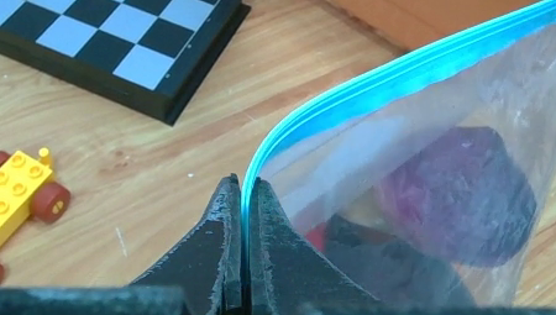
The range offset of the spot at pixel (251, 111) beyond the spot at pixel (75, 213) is 2.6 inches.
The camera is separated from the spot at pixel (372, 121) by 6.7 inches.
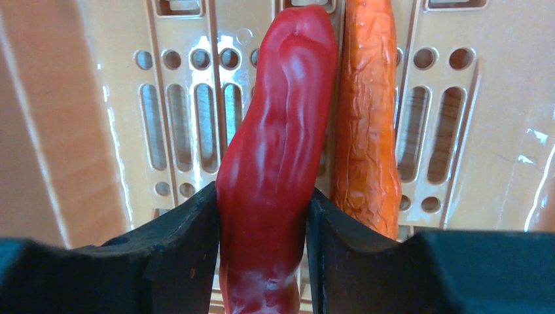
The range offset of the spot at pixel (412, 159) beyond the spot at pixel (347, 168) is 0.9 inches.
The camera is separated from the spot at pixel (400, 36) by 5.1 inches.
